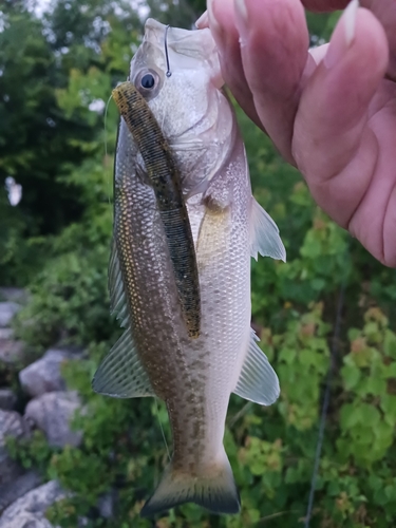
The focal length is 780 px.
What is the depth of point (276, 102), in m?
0.29
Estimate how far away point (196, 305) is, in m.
0.33
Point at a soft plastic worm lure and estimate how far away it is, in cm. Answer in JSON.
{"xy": [166, 198], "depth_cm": 31.4}
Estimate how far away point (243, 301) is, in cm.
33.7
